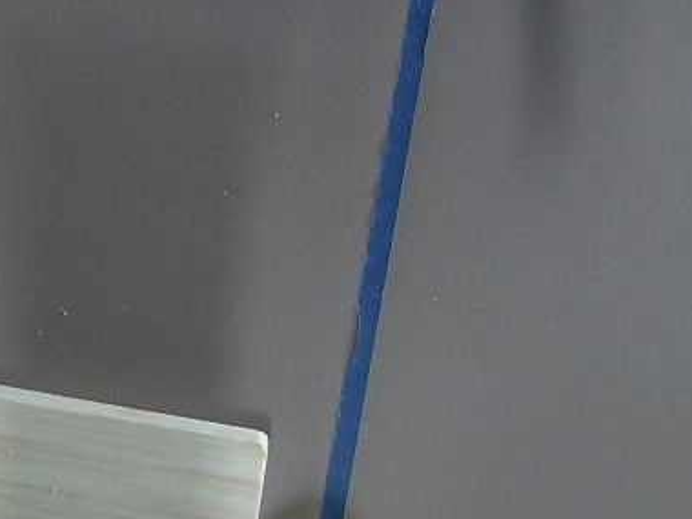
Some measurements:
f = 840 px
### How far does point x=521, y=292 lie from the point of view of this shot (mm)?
355 millimetres or so.

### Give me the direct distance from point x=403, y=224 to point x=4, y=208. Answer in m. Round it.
They're about 0.17 metres apart.

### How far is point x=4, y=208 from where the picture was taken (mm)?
The camera is 351 millimetres from point x=4, y=208.

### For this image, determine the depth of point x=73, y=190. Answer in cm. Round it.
Looks like 35 centimetres.

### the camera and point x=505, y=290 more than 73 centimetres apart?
No

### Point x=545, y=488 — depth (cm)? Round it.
Around 37 centimetres.

